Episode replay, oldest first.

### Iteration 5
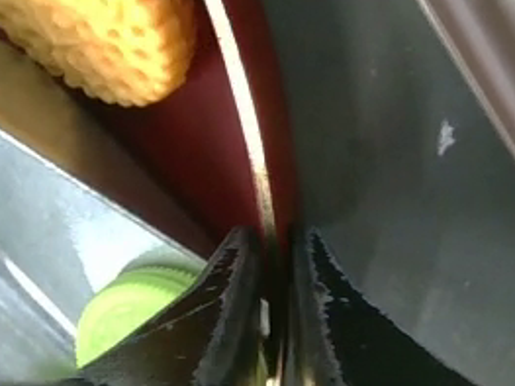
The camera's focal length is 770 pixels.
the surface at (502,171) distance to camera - 13.2 centimeters
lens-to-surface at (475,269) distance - 14.2 centimeters
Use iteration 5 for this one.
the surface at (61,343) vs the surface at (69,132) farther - the surface at (61,343)
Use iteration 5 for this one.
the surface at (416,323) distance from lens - 15.3 centimeters

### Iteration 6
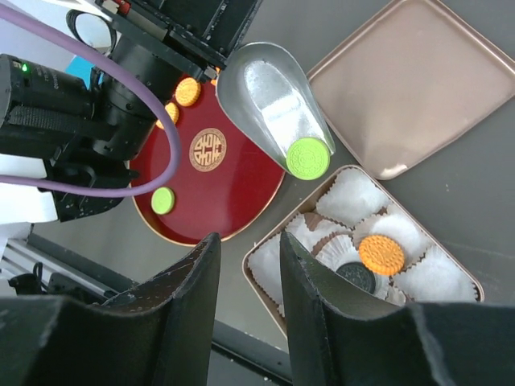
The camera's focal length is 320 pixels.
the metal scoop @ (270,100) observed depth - 30.5 centimeters
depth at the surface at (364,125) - 39.4 centimeters

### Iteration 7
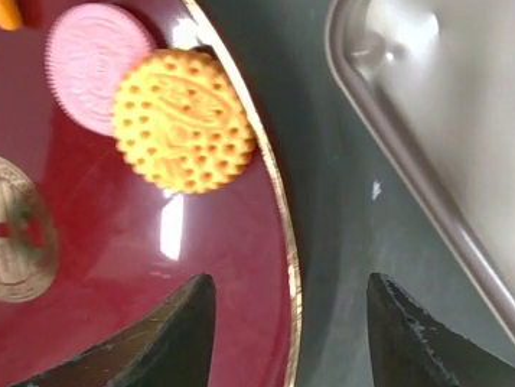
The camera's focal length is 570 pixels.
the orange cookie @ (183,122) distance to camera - 18.8 centimeters
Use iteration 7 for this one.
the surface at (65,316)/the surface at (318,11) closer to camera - the surface at (318,11)
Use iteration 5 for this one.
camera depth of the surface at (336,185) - 14.9 centimeters
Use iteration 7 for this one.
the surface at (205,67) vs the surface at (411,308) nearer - the surface at (411,308)
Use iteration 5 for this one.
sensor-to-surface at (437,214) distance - 14.1 centimeters
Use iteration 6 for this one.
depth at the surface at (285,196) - 42.9 centimeters
